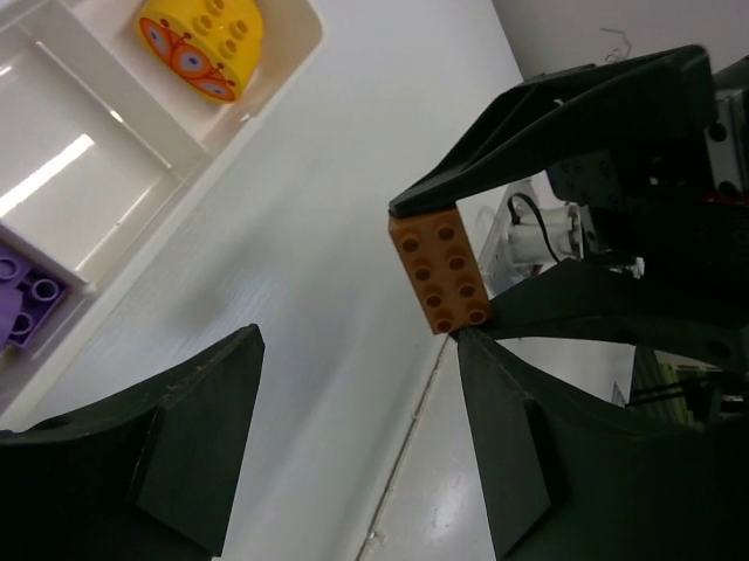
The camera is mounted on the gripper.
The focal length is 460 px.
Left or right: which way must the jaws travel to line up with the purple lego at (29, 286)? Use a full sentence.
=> Relative to the gripper, the purple lego at (29, 286) is on the left.
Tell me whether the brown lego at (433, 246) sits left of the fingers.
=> no
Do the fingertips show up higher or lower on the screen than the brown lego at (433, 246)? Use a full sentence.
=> In the 2D image, the fingertips appear lower than the brown lego at (433, 246).
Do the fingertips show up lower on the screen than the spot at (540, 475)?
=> No.
